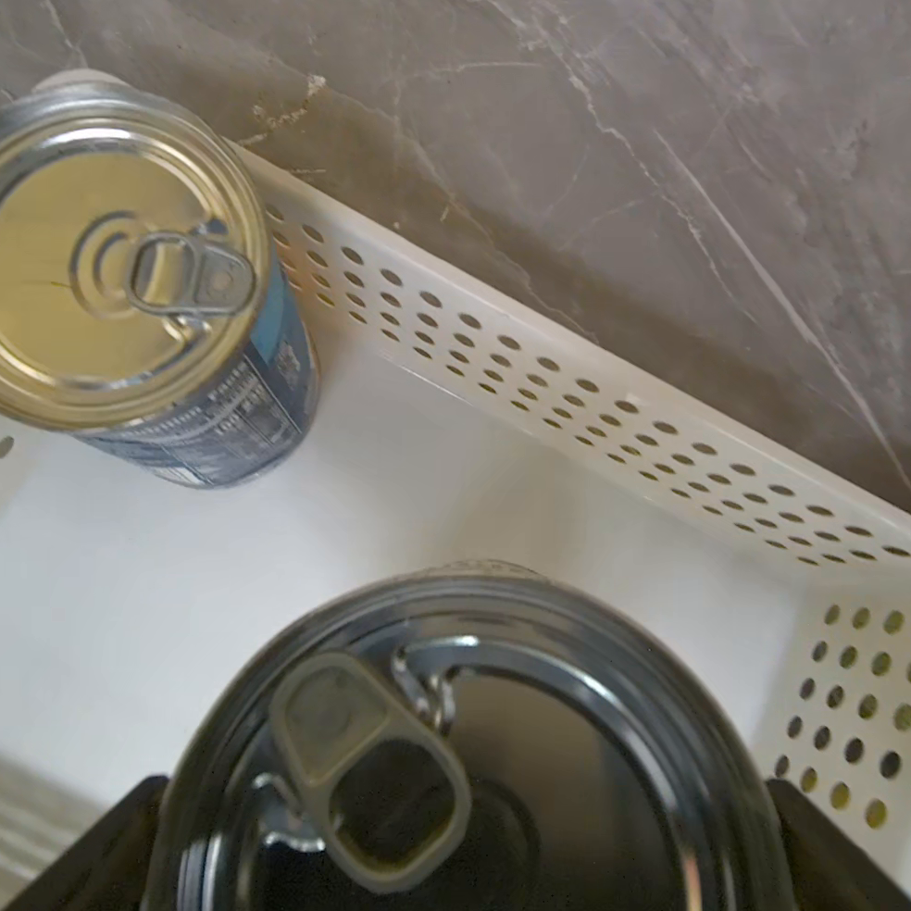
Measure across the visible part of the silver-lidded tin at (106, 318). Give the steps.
Actual size ≈ 8.4 cm
Edge pixels: (62, 430), (189, 113)
Size in the image = √((189 - 62)² + (430 - 113)²) = 341 px
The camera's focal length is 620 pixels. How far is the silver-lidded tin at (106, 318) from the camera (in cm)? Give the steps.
Distance from the camera = focal length · actual size / size in the image = 620 · 8.4 / 341 = 15.3 cm
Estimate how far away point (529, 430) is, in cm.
27.2
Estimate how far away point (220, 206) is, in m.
0.164
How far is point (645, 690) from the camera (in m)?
0.080
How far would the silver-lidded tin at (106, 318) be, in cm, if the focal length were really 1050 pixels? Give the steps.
Distance from the camera = focal length · actual size / size in the image = 1050 · 8.4 / 341 = 25.9 cm
